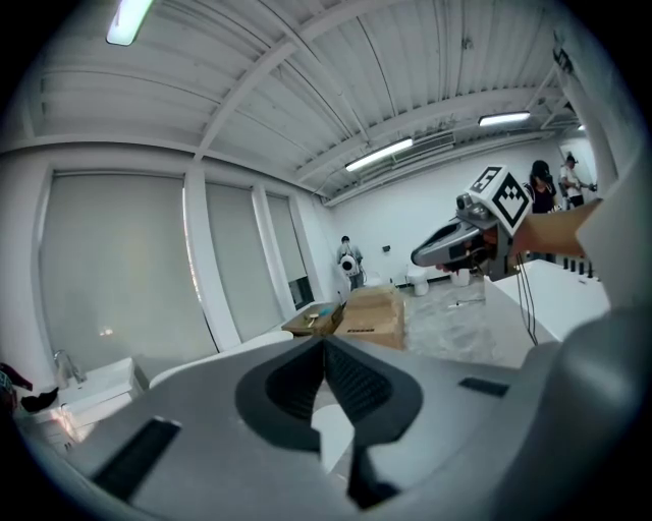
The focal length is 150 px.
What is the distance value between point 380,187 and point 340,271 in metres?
2.263

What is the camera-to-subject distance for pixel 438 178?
2779 millimetres

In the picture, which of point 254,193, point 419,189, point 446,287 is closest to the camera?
point 254,193

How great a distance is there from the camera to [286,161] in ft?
7.413

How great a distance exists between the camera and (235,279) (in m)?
1.685

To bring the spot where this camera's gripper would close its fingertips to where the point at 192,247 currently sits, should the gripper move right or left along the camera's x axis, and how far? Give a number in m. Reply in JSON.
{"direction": "left", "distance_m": 1.348}

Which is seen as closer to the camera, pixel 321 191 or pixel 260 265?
pixel 260 265

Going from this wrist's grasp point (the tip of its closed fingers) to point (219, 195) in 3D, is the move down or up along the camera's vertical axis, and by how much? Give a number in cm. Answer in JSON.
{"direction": "up", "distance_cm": 89.9}

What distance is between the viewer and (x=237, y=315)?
158.6 cm

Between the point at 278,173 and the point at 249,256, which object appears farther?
the point at 278,173

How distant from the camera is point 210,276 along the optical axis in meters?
1.327

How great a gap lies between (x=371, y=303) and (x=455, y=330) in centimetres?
104.4

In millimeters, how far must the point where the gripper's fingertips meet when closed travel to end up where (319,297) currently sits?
2824

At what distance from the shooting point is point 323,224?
349.3 centimetres

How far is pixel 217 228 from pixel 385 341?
6.973ft

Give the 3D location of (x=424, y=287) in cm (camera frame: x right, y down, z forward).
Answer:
(192.8, 52.9, 269.5)

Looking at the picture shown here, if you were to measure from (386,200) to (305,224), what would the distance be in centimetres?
207.0

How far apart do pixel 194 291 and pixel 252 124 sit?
1969 mm

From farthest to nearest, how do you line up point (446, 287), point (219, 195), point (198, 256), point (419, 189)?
point (419, 189)
point (446, 287)
point (219, 195)
point (198, 256)

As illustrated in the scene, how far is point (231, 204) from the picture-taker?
6.024 ft

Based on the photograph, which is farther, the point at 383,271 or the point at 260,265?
the point at 383,271

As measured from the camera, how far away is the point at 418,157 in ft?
8.055

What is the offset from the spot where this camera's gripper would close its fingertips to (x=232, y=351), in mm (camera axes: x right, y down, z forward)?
(-917, 839, 1130)

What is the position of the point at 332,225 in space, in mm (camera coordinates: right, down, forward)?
(173, -908, 3888)

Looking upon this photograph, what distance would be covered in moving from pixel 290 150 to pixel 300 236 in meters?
1.499

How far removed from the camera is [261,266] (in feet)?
6.739

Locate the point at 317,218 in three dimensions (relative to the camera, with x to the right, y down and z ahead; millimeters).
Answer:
(-188, -936, 3314)
